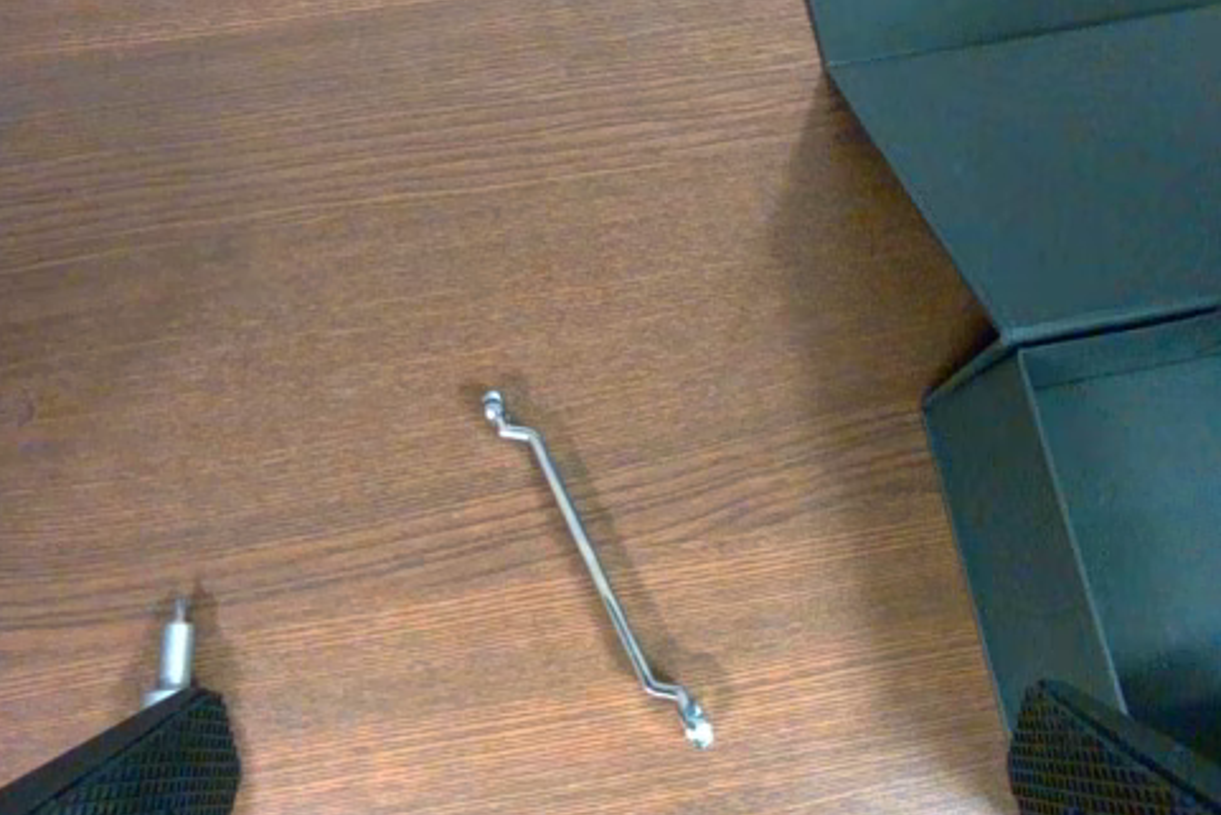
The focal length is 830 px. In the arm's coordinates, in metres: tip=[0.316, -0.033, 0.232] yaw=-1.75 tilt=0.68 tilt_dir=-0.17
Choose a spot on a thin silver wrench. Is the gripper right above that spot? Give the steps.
Thin silver wrench: at (668, 691)
Spot straight below the gripper: (628, 659)
Gap right in the picture ~ 0.015 m
Gap up in the picture ~ -0.012 m
Picture right, in the arm's axes = (cos(yaw), sin(yaw)) = (cos(-1.75), sin(-1.75)) = (-0.178, -0.984)
Picture up, in the arm's axes = (-sin(yaw), cos(yaw)) = (0.984, -0.178)
Move = gap right * picture right + gap up * picture up = 0.015 * (-0.178, -0.984) + (-0.012) * (0.984, -0.178) = (-0.014, -0.013) m
Target = tip + move = (0.316, -0.033) + (-0.014, -0.013) = (0.302, -0.046) m
Distance to move = sqrt((-0.014)**2 + (-0.013)**2) = 0.019 m
Lined up (within 0.02 m)? 0.019 < 0.02, so yes
